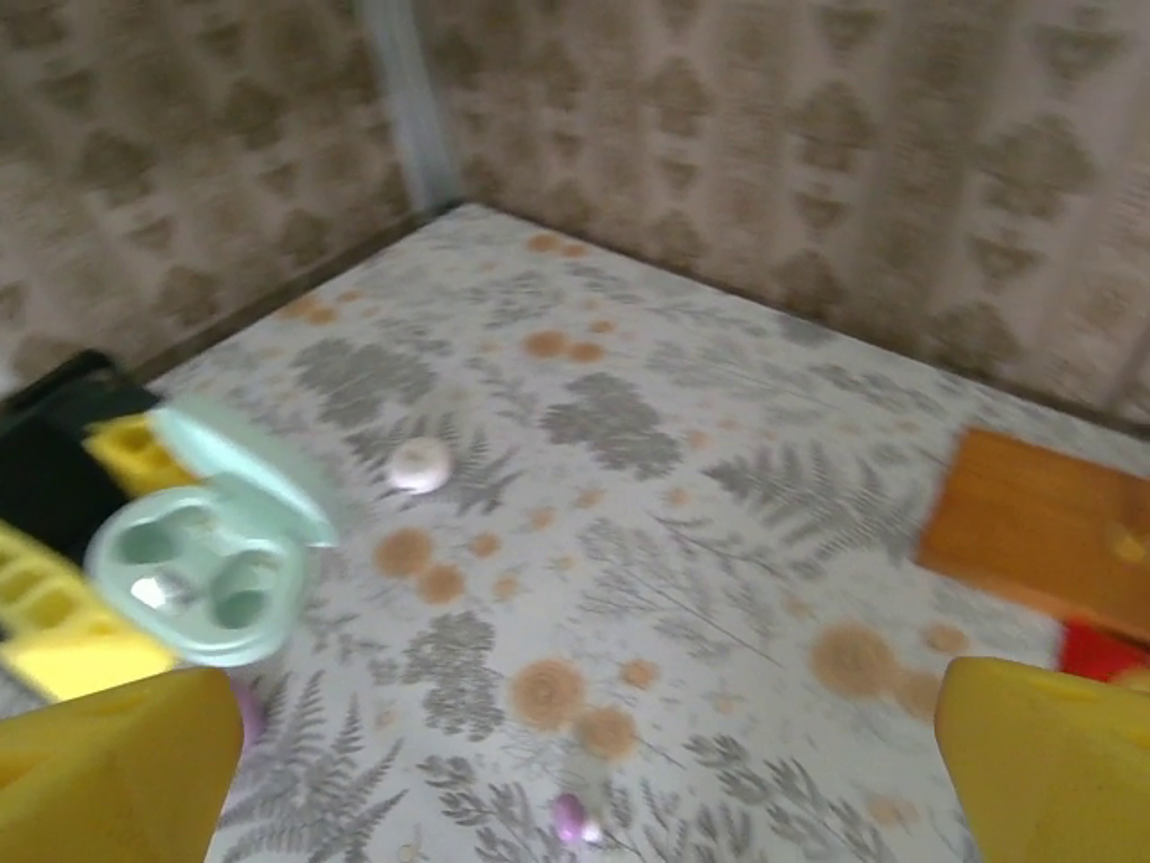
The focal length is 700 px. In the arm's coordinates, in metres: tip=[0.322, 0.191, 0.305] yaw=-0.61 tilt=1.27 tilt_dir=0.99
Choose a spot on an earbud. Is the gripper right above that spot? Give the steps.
Earbud: at (575, 822)
Going straight down, the gripper lands: below the image
Gap right in the image ≈ -0.029 m
Gap up in the image ≈ 0.078 m
Image right, in the arm's axes = (cos(yaw), sin(yaw)) = (cos(-0.61), sin(-0.61)) = (0.820, -0.573)
Image up, in the arm's axes = (-sin(yaw), cos(yaw)) = (0.573, 0.820)
Move = gap right * image right + gap up * image up = -0.029 * (0.820, -0.573) + 0.078 * (0.573, 0.820) = (0.021, 0.081) m
Target = tip + move = (0.322, 0.191) + (0.021, 0.081) = (0.343, 0.272) m
Length of the move = sqrt(0.021^2 + 0.081^2) = 0.084 m
Lined up (within 0.02 m)? 0.084 >= 0.02, so no
